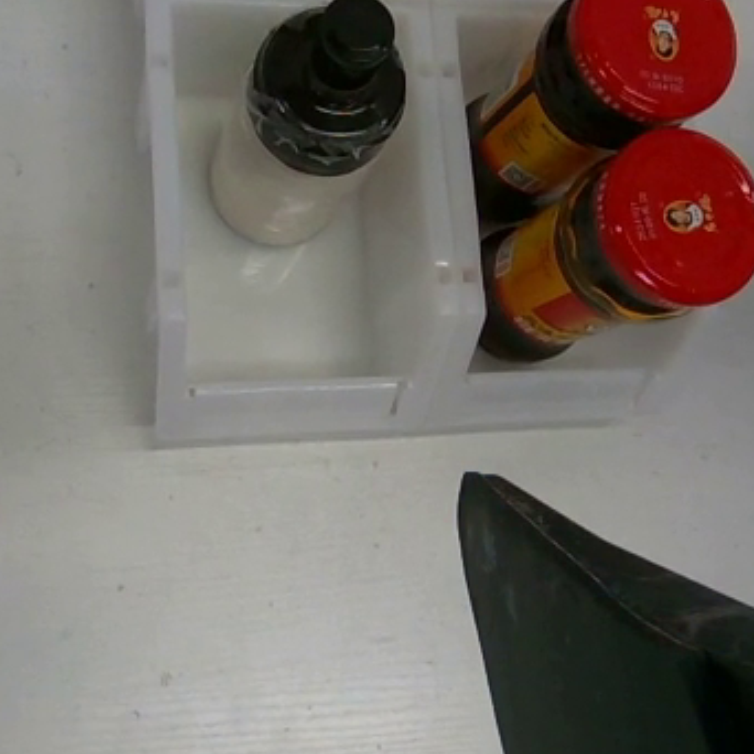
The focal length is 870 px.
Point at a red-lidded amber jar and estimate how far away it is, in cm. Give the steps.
Pixel: (655, 237)
Edge pixels: (590, 173), (637, 320)
Span in pixels = √((637 - 590)² + (320 - 173)²) = 154 px
True span ≈ 5.8 cm
Distance from the camera = focal length × true span / span in pixels = 870 × 5.8 / 154 = 32.8 cm
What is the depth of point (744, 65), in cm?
48.7
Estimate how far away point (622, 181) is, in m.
0.303
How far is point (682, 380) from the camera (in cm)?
45.3
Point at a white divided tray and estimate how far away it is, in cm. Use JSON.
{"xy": [338, 336], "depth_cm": 41.7}
